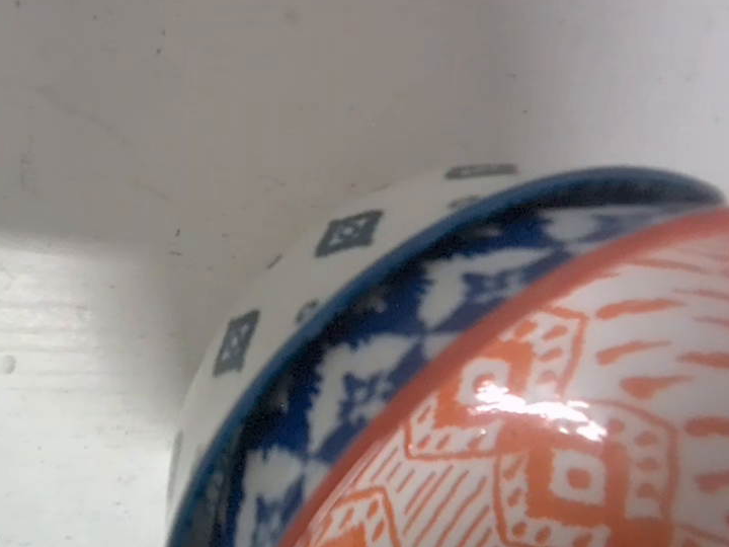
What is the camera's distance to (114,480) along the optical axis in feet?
0.490

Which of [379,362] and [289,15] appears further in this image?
[289,15]

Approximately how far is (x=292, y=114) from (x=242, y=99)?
11 millimetres

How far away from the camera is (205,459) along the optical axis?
8.5 cm

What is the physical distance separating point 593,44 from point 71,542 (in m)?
0.157

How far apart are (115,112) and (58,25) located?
17 mm

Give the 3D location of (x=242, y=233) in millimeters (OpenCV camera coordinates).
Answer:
(-26, -8, 137)

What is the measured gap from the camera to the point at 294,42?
125 mm

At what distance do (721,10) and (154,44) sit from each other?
5.07 inches

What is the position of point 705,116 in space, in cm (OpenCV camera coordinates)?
(7.9, -3.6, 18.2)

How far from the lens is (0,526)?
5.51 inches

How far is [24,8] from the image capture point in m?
0.101

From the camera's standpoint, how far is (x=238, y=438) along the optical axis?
85 millimetres

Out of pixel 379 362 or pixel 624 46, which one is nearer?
pixel 379 362

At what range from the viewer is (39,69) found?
106 millimetres

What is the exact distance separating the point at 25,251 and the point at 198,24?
0.051m

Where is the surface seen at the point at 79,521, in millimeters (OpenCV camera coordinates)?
(-66, 54, 149)

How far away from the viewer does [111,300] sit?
0.130 meters

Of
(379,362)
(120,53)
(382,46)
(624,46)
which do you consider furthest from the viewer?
(624,46)

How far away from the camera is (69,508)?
14.7 cm

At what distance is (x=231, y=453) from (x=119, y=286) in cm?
5.9

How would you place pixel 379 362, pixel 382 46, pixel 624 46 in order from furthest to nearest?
pixel 624 46 → pixel 382 46 → pixel 379 362

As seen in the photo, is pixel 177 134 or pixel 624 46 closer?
pixel 177 134
